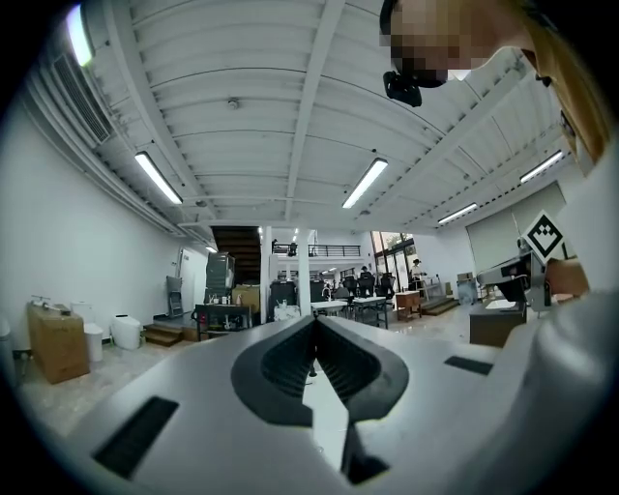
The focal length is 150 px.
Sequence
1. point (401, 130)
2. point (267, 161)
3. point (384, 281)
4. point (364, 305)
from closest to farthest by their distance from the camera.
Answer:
1. point (401, 130)
2. point (267, 161)
3. point (364, 305)
4. point (384, 281)

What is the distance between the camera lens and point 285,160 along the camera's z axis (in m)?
1.827

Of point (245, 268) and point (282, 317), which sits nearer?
point (282, 317)

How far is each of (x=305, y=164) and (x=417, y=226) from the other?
433.7 centimetres

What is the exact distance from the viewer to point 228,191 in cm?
232.9

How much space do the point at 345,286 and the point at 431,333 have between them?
263.8cm

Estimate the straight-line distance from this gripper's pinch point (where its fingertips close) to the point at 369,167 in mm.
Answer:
2070

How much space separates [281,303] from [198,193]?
251.5 centimetres

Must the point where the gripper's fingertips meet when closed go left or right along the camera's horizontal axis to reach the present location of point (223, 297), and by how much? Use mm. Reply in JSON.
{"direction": "left", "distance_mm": 1731}

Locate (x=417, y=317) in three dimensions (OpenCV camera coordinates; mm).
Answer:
(2762, 1925, 3156)

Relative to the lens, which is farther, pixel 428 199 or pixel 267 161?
pixel 428 199

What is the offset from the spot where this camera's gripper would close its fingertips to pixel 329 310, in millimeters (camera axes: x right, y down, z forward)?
(317, 1257, 2644)

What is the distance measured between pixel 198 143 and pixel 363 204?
310.4 cm

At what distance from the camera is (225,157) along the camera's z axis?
1622 mm

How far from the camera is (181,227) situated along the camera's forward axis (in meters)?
2.806

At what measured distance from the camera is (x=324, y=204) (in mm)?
3009

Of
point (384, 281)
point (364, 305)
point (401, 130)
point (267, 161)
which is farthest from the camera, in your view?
point (384, 281)

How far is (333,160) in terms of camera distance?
6.229ft

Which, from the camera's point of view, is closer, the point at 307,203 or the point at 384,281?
the point at 307,203

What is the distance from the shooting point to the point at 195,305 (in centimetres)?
197.5

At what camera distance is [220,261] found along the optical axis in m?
2.916

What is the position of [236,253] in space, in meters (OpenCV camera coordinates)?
(-2.151, 0.242, 3.832)

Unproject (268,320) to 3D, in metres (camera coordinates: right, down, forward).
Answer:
(-0.979, 1.659, 2.929)

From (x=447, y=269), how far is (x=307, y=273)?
16.489ft

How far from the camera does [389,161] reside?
1886 mm

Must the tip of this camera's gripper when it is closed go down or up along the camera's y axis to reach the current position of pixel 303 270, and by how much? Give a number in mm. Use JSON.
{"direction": "down", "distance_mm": 479}

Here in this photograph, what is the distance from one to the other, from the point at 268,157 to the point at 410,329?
4109 millimetres
